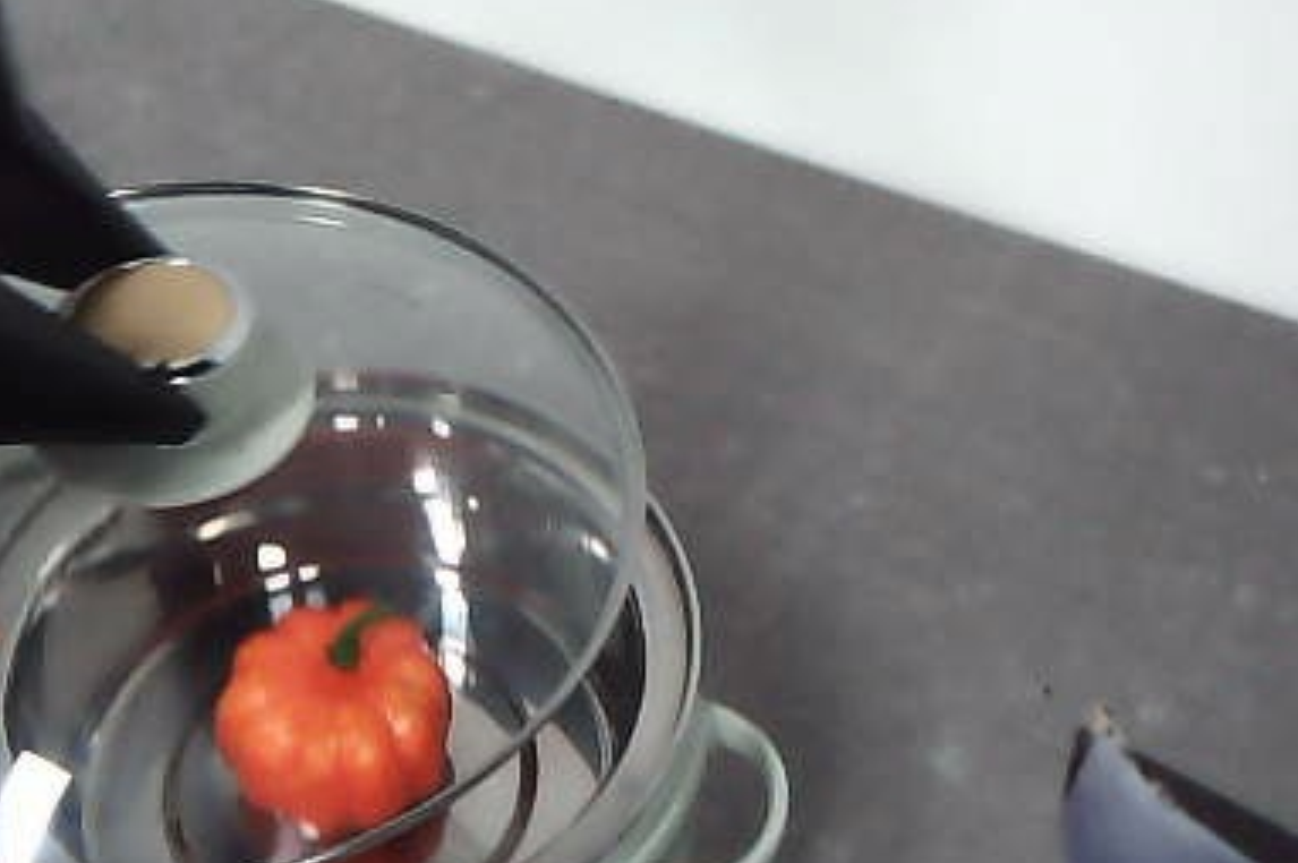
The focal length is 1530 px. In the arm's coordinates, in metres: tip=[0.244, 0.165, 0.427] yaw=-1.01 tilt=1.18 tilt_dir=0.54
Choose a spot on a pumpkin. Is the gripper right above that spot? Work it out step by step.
Pumpkin: at (334, 718)
Going straight down, the gripper lands: below the image
Gap right in the image ≈ -0.051 m
Gap up in the image ≈ 0.231 m
Image right, in the arm's axes = (cos(yaw), sin(yaw)) = (cos(-1.01), sin(-1.01)) = (0.532, -0.847)
Image up, in the arm's axes = (-sin(yaw), cos(yaw)) = (0.847, 0.532)
Move = gap right × image right + gap up × image up = -0.051 × (0.532, -0.847) + 0.231 × (0.847, 0.532) = (0.169, 0.166) m
New position = tip + move = (0.244, 0.165) + (0.169, 0.166) = (0.413, 0.331) m
Length of the move = √(0.169² + 0.166²) = 0.237 m
Lined up (within 0.02 m)? 0.237 ≥ 0.02, so no
